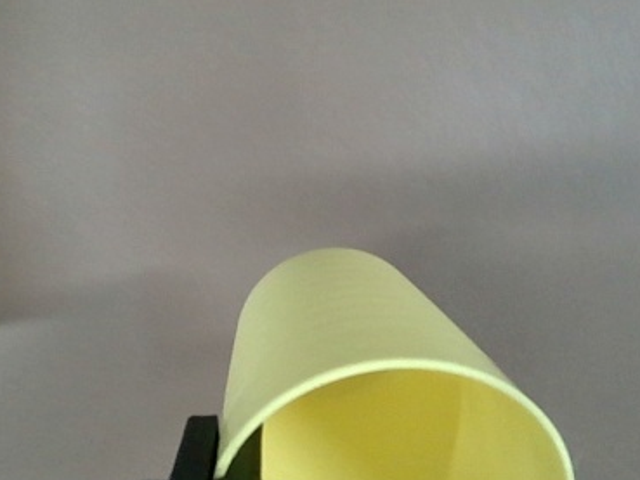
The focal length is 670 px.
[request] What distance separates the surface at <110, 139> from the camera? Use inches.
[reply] About 11.6 inches
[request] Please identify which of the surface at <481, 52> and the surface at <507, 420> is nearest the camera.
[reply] The surface at <507, 420>
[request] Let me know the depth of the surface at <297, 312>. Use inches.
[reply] About 6.3 inches
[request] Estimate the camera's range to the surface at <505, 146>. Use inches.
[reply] About 13.0 inches
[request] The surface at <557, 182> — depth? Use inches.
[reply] About 13.2 inches
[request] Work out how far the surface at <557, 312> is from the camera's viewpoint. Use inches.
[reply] About 13.4 inches
